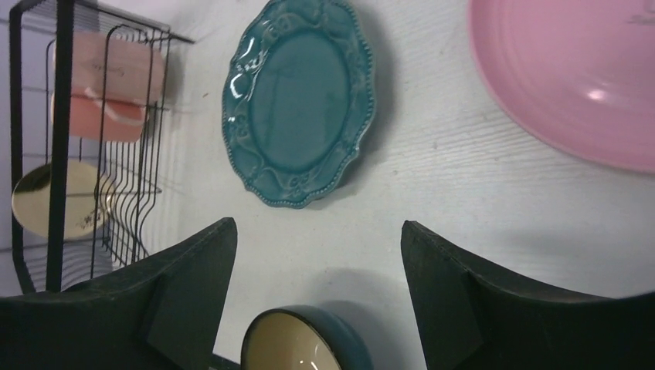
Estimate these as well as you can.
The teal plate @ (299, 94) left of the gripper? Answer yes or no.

Yes.

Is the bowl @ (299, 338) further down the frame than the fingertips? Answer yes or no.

Yes.

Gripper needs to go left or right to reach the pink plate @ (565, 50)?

right

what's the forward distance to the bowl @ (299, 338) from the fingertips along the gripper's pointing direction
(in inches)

0.2

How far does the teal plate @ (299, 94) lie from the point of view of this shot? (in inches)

12.8

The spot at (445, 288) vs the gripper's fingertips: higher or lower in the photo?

Lower.

